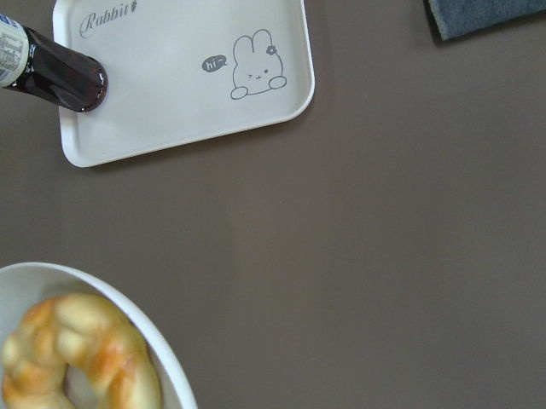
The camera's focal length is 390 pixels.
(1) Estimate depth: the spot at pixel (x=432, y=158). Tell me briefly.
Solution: 331 millimeters, roughly.
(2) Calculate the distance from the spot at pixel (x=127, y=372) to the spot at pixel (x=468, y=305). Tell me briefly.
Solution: About 258 millimeters, straight-line.
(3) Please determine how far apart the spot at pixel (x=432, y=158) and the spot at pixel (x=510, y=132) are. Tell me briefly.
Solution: Just about 60 millimeters.
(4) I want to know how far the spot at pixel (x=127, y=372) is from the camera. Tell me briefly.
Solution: About 200 millimeters.
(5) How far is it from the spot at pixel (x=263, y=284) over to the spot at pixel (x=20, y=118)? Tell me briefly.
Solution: It comes to 392 millimeters.
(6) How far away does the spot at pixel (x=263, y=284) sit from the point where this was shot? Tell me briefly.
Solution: Roughly 380 millimeters.
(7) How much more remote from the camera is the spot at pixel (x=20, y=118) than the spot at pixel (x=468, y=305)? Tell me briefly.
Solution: 193 millimeters.
